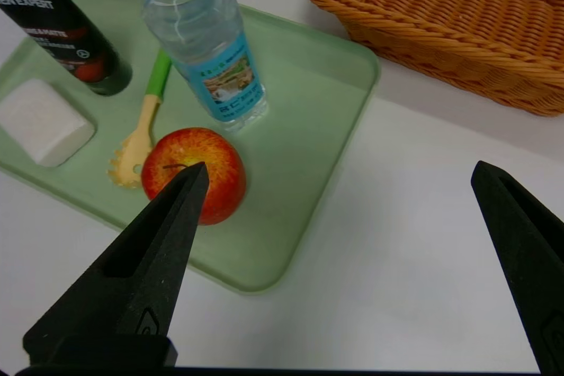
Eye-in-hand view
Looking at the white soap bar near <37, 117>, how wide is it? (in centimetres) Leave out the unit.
5.8

